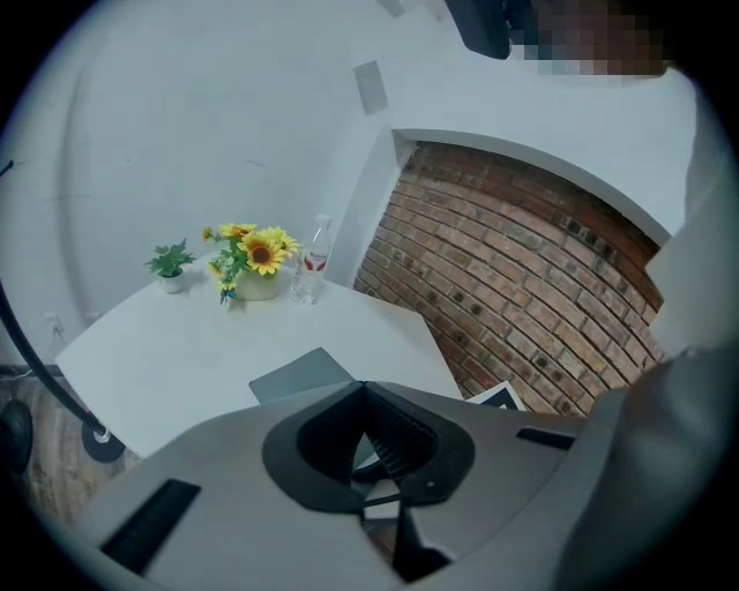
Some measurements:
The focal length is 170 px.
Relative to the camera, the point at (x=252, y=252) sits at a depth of 0.32 m.
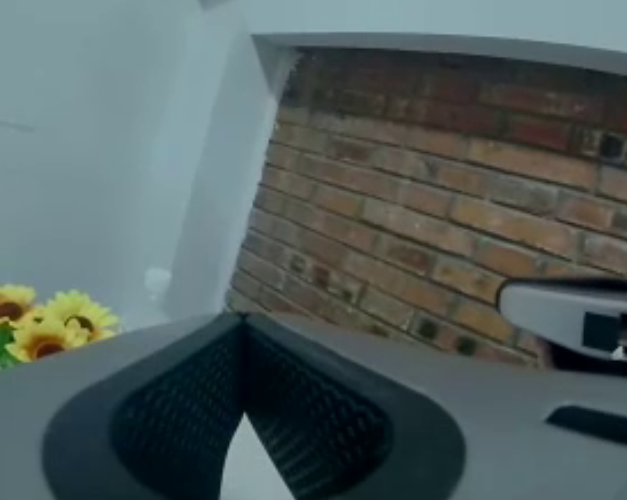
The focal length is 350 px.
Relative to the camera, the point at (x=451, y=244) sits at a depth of 0.68 m.
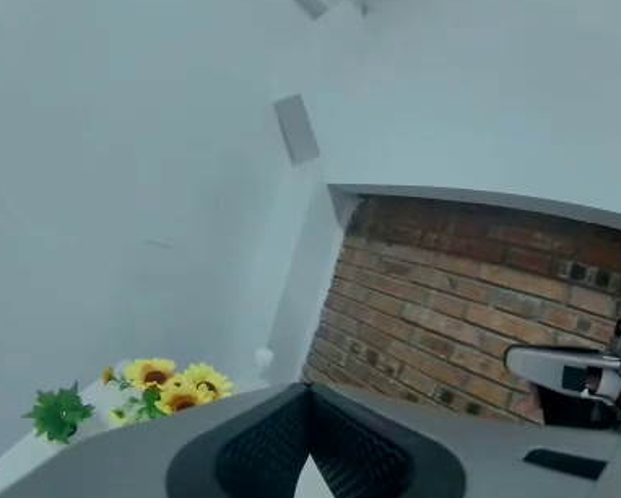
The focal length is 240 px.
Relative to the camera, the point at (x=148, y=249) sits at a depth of 0.62 m.
